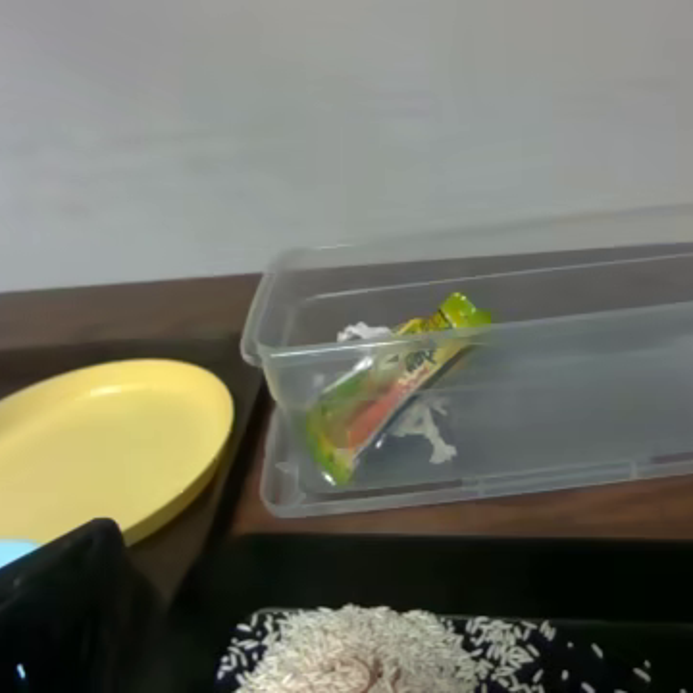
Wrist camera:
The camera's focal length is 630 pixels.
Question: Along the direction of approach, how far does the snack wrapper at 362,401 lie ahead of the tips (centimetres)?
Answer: around 21.9 centimetres

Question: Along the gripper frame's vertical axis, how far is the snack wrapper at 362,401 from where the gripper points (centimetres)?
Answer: down by 9.5 centimetres

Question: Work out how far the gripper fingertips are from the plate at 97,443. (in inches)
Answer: around 14.6 inches

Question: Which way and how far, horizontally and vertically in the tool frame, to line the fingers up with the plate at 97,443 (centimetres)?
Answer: left by 21.1 centimetres / down by 15.3 centimetres

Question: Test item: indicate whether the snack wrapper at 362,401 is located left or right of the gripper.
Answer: left

